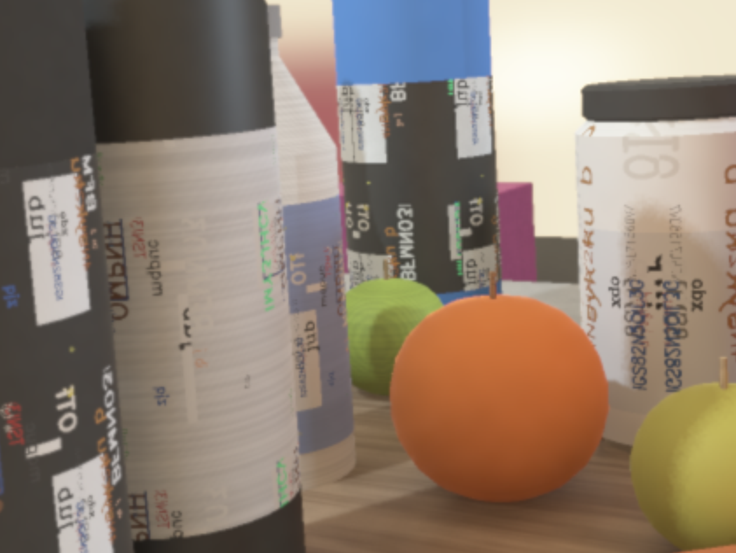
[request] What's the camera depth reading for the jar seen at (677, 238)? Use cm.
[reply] 46.0
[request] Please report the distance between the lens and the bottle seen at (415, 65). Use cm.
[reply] 62.0
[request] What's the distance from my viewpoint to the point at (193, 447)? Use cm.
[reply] 32.6
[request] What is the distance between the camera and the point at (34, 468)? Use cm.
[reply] 25.5
